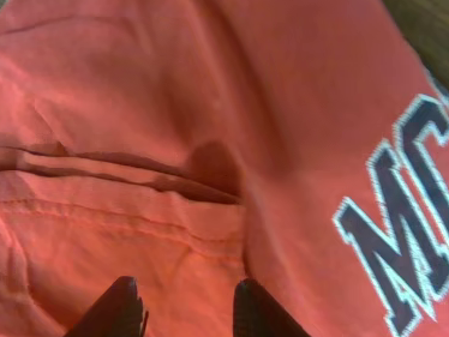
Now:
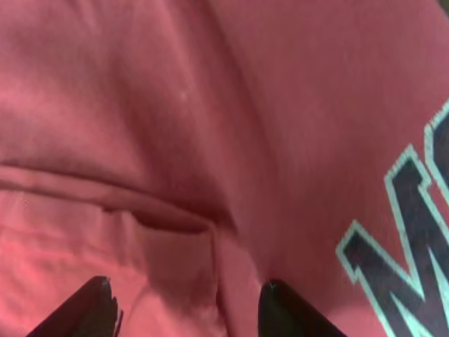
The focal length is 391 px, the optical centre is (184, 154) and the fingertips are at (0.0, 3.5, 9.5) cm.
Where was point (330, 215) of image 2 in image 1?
[328, 192]
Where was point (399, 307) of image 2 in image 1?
[381, 262]
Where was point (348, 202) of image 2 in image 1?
[341, 181]
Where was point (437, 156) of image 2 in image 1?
[405, 146]
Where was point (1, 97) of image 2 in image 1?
[77, 105]
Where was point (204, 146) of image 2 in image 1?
[233, 142]
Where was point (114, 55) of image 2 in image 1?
[164, 74]
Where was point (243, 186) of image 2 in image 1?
[262, 171]
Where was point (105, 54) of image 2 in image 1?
[157, 73]
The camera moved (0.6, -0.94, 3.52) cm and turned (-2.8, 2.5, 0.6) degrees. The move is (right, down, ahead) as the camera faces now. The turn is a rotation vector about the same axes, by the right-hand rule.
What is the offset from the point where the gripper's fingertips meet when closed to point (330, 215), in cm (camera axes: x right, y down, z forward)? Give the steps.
Same point in image 1: (328, 192)
Lens distortion: small
With the camera's turn undone = (328, 192) rotated by (2.8, -2.5, -0.6) degrees = (309, 171)
Shift in y = 171 - 215 = -44 px
Pixels from centre = 171 - 154 = 17 px
Depth = (focal length * move down - pixels from centre * move ahead) / shift = (391 * (-0.94) - 17 * 3.52) / (-44) = (-367.54 - 59.84) / (-44) = -427.38 / (-44) = 9.7 cm
Right of the camera = (x - centre x) * depth / focal length = (330 - 184) * 9.7 / 391 = 3.6 cm
Down from the camera = (y - centre y) * depth / focal length = (215 - 154) * 9.7 / 391 = 1.5 cm
From the fingertips = (right, down, depth) - fingertips = (3.6, 1.5, 9.7) - (0.0, 3.5, 9.5) = (3.6, -2.0, 0.2) cm
Would the fingertips close on that exact spot? maybe
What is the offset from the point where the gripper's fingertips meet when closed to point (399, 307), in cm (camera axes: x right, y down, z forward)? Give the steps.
Same point in image 1: (381, 262)
Lens distortion: small
With the camera's turn undone = (381, 262) rotated by (2.8, -2.5, -0.6) degrees = (359, 238)
Shift in y = 238 - 307 = -69 px
Pixels from centre = 238 - 154 = 84 px
Depth = (focal length * move down - pixels from centre * move ahead) / shift = (391 * (-0.94) - 84 * 3.52) / (-69) = (-367.54 - 295.68) / (-69) = -663.22 / (-69) = 9.6 cm
Right of the camera = (x - centre x) * depth / focal length = (399 - 184) * 9.6 / 391 = 5.3 cm
Down from the camera = (y - centre y) * depth / focal length = (307 - 154) * 9.6 / 391 = 3.8 cm
From the fingertips = (right, down, depth) - fingertips = (5.3, 3.8, 9.6) - (0.0, 3.5, 9.5) = (5.3, 0.3, 0.1) cm
Would the fingertips close on that exact spot? no
